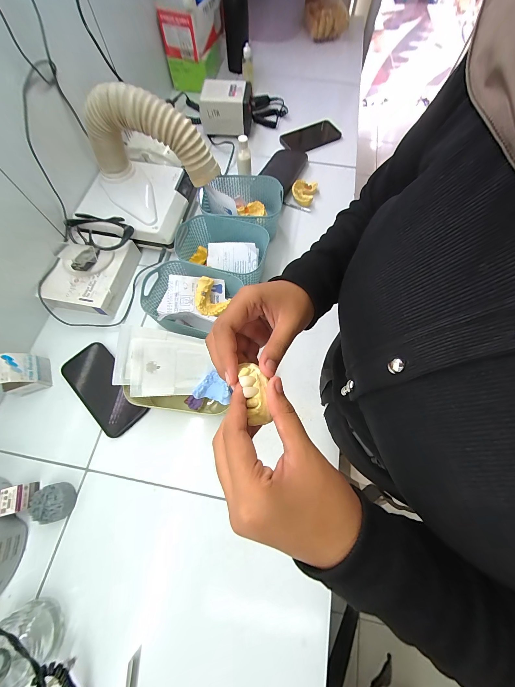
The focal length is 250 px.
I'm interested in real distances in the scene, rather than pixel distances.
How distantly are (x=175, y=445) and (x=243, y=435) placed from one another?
1.010ft

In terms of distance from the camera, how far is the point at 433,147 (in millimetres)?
171

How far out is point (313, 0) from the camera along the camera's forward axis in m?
0.989

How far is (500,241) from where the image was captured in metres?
0.137

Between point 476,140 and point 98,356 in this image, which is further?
point 98,356

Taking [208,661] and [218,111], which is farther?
[218,111]

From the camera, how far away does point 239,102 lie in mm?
640

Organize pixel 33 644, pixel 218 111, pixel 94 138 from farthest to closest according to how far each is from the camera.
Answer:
pixel 218 111
pixel 94 138
pixel 33 644

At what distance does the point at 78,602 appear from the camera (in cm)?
35.8

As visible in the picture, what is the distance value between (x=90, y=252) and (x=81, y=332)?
0.499ft

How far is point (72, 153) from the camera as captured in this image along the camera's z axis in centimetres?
53.3

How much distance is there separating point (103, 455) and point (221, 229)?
1.510 feet

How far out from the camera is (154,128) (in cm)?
41.9

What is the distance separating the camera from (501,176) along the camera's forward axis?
0.135 meters

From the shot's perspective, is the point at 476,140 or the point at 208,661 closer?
the point at 476,140

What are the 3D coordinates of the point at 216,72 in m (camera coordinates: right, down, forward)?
(-0.144, -0.950, 0.874)

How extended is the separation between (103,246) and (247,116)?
0.543m

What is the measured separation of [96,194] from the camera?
51.4 centimetres

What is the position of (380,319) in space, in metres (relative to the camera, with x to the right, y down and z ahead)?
(0.091, -0.017, 0.184)

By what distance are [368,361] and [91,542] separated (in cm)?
50.4

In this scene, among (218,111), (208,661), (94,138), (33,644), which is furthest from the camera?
(218,111)

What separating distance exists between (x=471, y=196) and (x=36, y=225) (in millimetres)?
640

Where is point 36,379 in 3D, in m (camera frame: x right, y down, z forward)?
(-0.370, 0.061, 0.416)
